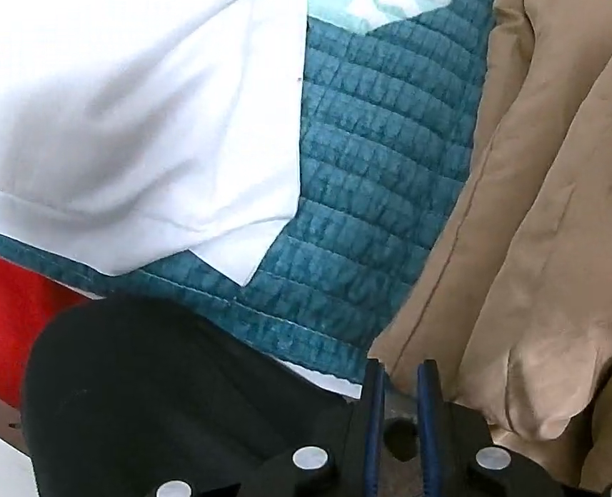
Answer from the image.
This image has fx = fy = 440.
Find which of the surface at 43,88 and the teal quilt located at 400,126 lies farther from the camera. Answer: The teal quilt located at 400,126.
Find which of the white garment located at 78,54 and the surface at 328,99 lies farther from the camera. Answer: The surface at 328,99.
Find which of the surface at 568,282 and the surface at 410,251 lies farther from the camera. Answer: The surface at 410,251.
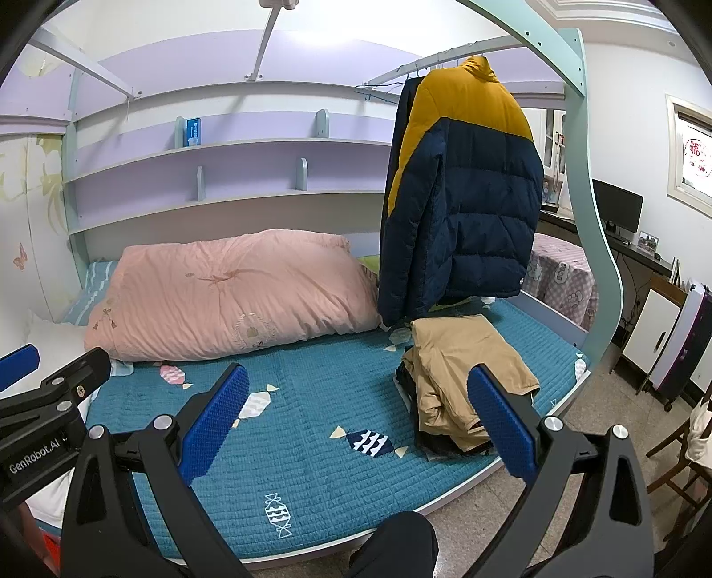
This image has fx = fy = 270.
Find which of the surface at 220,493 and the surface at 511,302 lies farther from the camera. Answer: The surface at 511,302.
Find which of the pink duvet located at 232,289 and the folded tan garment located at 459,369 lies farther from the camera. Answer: The pink duvet.
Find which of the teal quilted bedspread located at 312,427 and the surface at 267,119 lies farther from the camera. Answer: The surface at 267,119.
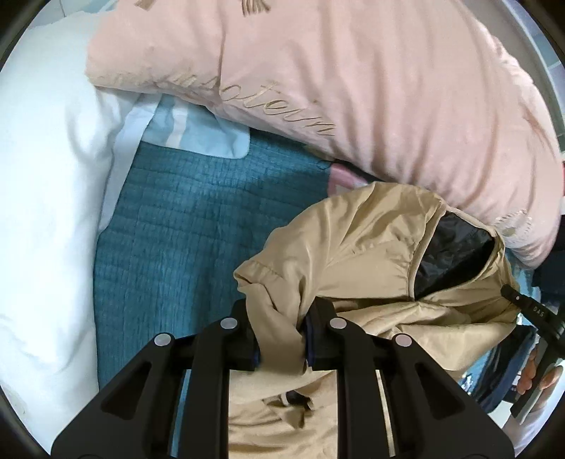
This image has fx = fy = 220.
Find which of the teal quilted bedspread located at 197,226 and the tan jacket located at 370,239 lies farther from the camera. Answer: The teal quilted bedspread.
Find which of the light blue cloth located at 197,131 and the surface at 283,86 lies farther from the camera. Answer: The light blue cloth located at 197,131.
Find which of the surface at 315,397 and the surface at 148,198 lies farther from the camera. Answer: The surface at 148,198.
